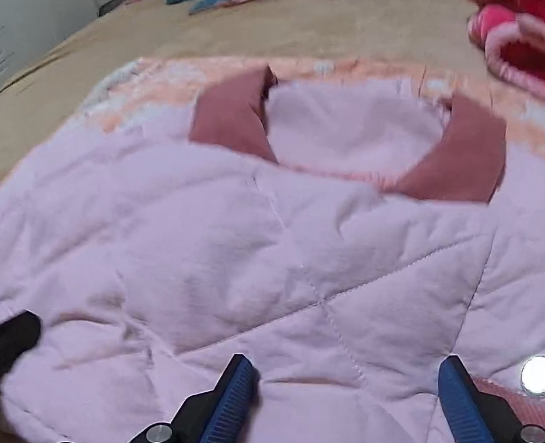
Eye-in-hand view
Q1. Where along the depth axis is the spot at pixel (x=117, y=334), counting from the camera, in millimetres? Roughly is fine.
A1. 121mm

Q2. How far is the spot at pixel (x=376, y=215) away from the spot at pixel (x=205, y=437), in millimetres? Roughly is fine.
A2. 96mm

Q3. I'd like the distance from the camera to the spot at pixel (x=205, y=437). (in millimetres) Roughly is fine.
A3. 71mm

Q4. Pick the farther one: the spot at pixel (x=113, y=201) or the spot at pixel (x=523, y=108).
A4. the spot at pixel (x=523, y=108)

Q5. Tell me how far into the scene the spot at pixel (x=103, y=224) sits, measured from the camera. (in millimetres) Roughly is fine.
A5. 157mm

